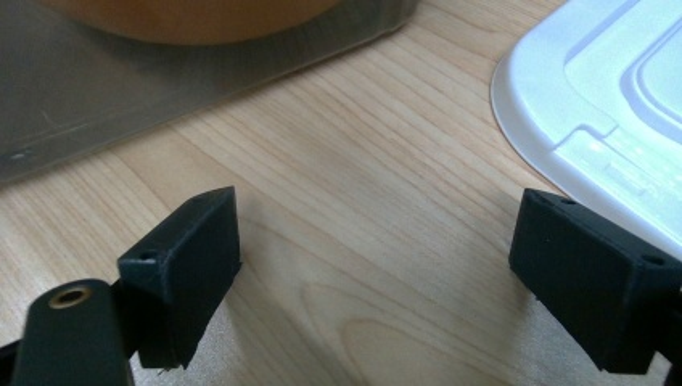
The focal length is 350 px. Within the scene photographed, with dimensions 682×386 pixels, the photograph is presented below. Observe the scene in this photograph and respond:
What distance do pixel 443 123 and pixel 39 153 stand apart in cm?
14.0

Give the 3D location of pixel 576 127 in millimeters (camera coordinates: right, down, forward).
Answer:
(74, -20, 109)

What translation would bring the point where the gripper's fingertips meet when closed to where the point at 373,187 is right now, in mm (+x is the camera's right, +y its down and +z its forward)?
(2, -8, 0)

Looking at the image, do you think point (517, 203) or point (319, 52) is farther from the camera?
point (319, 52)

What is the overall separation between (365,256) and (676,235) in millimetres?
85

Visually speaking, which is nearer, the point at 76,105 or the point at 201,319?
the point at 201,319

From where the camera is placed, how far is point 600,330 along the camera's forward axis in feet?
0.210

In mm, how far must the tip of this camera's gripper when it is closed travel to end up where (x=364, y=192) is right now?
7

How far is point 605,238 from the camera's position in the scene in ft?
0.207

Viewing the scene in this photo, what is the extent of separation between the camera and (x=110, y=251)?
0.103m

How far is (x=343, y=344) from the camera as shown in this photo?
0.091 meters

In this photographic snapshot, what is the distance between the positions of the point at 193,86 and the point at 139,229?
0.058m

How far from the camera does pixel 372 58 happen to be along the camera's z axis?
14.0 cm

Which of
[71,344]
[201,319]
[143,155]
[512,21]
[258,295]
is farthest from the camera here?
[512,21]

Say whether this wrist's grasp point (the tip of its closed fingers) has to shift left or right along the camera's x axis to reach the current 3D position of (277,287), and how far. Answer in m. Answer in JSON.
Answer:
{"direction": "left", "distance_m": 0.026}

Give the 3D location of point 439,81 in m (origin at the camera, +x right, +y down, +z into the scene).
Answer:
(0.038, -0.043, 0.134)

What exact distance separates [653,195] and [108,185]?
0.547 ft

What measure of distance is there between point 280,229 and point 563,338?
8.3 cm

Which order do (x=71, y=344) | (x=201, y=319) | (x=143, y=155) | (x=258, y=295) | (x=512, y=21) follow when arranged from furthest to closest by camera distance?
(x=512, y=21) > (x=143, y=155) > (x=258, y=295) > (x=201, y=319) > (x=71, y=344)

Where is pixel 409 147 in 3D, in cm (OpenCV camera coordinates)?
(2.4, -1.6, 12.0)

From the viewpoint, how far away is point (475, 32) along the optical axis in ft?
0.482

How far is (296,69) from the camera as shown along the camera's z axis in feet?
0.450

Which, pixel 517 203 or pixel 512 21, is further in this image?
pixel 512 21

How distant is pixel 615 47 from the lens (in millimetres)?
130

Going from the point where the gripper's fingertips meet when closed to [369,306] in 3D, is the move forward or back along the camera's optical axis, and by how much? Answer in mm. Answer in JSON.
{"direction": "back", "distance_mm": 17}

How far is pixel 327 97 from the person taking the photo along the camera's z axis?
0.130m

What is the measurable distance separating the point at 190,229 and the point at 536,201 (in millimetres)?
75
